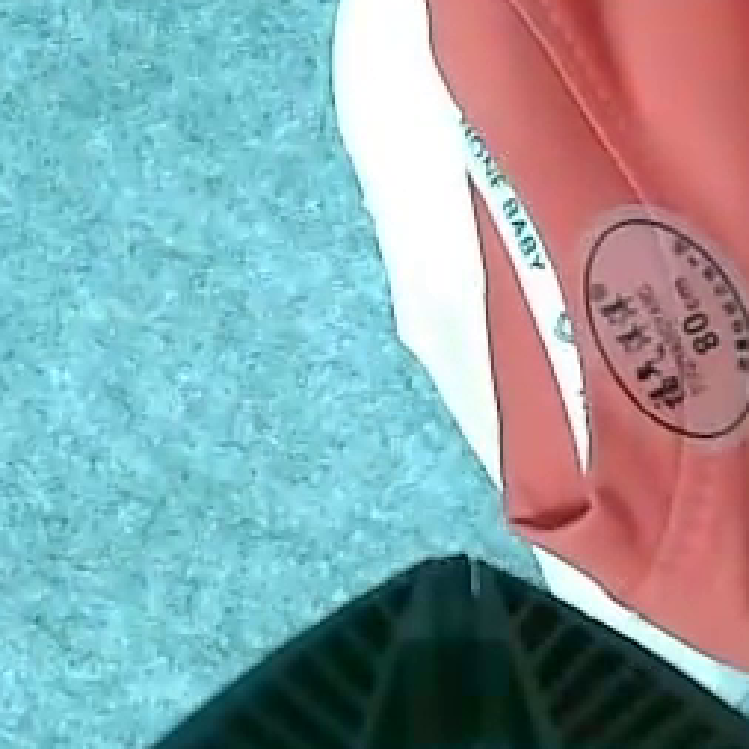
Operator: which is nearer, the white garment @ (x=415, y=155) or the round size sticker
(A) the round size sticker
(B) the white garment
Robot: A
Operator: What does the round size sticker measure across? Roughly is fine.
Robot: 22 mm
Operator: What is the length of the round size sticker at its widest or tallest, whichever is longer?
(A) 61 mm
(B) 21 mm
(C) 36 mm
Robot: C
Operator: what's the real distance the white garment @ (x=415, y=155) to the round size sticker @ (x=670, y=318)
(A) 63 mm
(B) 132 mm
(C) 30 mm
Robot: A
